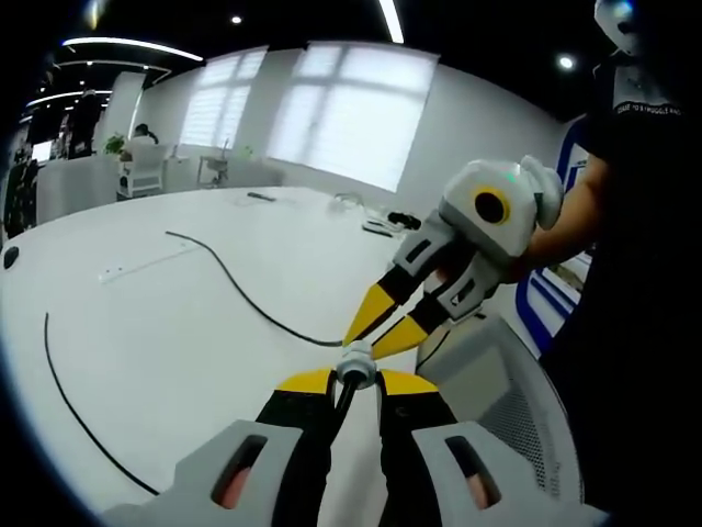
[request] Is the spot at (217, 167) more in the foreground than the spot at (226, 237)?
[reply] No.
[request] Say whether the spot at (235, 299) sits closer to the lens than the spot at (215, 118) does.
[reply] Yes.
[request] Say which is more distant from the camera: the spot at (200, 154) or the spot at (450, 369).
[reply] spot at (200, 154)
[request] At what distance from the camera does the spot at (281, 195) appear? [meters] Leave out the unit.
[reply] 1.39
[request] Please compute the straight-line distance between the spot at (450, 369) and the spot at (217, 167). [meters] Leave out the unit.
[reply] 3.29
